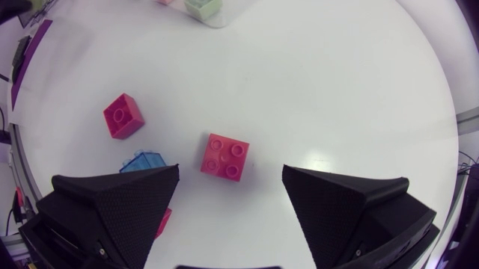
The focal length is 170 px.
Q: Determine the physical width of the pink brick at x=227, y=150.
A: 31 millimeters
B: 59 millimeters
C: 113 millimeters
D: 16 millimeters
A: A
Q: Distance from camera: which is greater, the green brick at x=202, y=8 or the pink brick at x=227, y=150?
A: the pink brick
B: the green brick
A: B
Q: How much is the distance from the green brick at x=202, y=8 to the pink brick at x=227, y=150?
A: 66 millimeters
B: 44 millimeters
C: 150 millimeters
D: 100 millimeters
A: C
